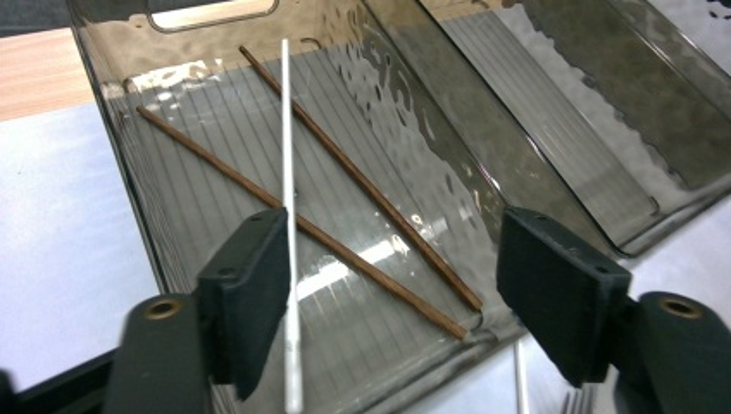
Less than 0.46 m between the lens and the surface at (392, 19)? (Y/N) Y
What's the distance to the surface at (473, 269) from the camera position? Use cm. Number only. 22.4
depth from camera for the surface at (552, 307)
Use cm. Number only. 7.9
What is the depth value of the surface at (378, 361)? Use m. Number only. 0.209
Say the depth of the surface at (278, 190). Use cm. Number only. 24.1
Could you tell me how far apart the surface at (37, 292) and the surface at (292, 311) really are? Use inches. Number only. 5.2
